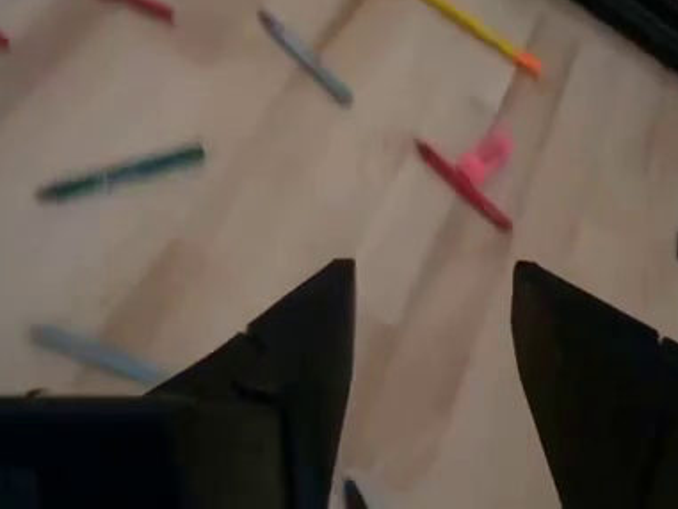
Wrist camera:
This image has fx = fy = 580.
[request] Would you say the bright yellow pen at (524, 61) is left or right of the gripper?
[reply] I'd say right.
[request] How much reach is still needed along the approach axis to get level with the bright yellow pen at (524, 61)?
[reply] 38.2 cm forward.
